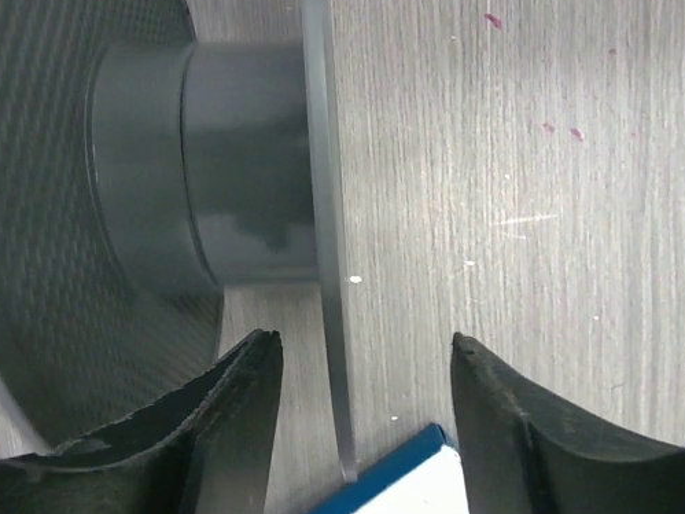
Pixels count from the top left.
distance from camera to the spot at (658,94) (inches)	11
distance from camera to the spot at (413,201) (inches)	11
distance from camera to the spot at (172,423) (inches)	3
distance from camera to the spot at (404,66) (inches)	11
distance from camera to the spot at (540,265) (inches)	11
